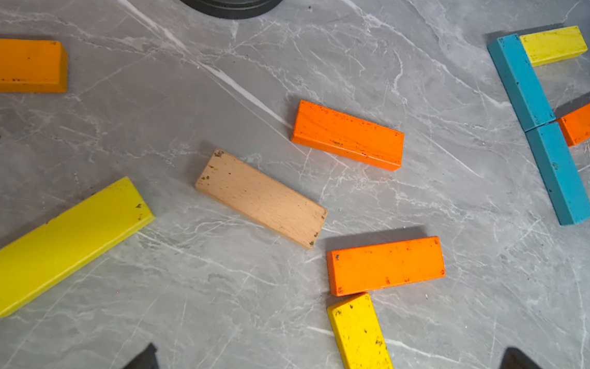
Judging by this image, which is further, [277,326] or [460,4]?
[460,4]

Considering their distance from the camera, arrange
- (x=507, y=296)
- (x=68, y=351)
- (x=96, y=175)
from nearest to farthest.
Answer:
(x=68, y=351)
(x=96, y=175)
(x=507, y=296)

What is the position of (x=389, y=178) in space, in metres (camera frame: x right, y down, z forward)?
(0.079, -0.005, 0.281)

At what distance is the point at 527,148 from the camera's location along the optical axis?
31.5 centimetres

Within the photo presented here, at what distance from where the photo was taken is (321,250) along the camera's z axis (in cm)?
25.9

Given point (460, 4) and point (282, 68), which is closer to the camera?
point (282, 68)

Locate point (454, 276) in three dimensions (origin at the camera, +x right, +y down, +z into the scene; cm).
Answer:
(13.1, 7.0, 27.5)

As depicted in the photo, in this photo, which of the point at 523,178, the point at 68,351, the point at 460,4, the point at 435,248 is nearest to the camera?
the point at 68,351

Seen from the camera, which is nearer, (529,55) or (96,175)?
(96,175)

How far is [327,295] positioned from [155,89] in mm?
184

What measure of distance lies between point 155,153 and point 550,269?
34.1cm

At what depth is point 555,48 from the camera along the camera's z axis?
1.085ft

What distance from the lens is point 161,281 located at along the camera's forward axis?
0.770 ft

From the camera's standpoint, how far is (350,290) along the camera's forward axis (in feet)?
0.80

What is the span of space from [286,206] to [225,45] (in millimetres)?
129

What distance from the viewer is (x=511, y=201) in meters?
0.30

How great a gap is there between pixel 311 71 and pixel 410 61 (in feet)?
0.32

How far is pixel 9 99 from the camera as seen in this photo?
240 millimetres

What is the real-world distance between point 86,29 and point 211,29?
3.28 inches

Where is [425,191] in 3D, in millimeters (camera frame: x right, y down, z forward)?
(111, 6, 284)

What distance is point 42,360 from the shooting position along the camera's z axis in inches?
8.51

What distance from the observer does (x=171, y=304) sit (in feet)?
0.77

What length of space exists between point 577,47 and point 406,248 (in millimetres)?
297
